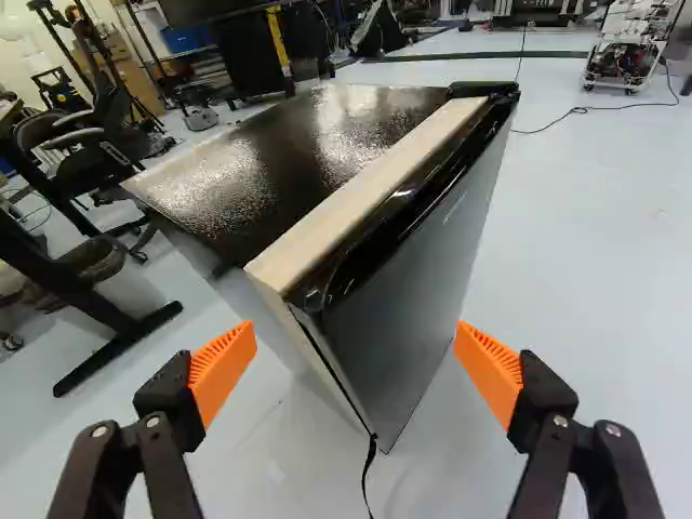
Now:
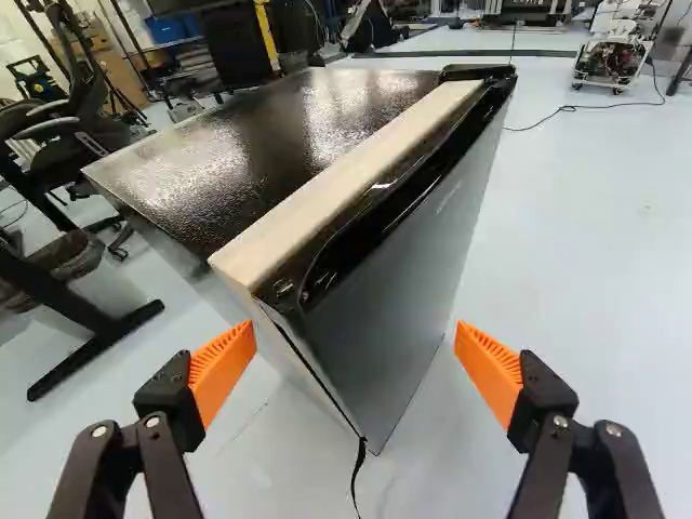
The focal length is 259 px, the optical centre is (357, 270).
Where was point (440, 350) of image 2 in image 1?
[449, 351]
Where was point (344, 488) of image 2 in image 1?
[355, 484]
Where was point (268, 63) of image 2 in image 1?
[280, 70]
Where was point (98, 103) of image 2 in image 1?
[121, 114]
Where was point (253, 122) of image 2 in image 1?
[271, 139]
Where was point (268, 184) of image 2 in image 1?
[290, 198]
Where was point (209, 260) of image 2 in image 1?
[245, 268]
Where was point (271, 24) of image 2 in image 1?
[283, 32]
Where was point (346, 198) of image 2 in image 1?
[362, 213]
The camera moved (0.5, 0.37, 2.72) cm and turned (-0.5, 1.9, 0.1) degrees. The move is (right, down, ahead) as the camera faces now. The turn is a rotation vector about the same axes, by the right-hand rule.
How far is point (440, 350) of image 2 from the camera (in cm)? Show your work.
Same point in image 1: (449, 351)
Lens distortion: small
Without the rotation = (449, 351) rotated by (0.5, -1.9, -0.1) degrees = (439, 347)
Parallax in y = 347 − 350 = -3 px, too small to triangulate
Depth by eye ≈ 90.8 cm
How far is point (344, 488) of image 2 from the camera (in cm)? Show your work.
Same point in image 1: (355, 484)
Lens distortion: small
Without the rotation = (355, 484) rotated by (0.5, -1.9, -0.1) degrees = (347, 480)
Parallax in y = 480 − 488 = -8 px, too small to triangulate
Depth by eye ≈ 67.3 cm
